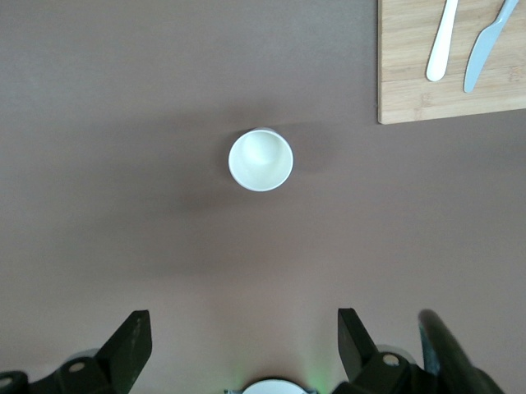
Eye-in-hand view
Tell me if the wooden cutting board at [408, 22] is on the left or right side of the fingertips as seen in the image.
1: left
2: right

2: right

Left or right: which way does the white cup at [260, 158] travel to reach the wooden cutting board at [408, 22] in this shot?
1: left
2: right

2: right

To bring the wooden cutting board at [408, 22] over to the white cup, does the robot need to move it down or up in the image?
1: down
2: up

1: down

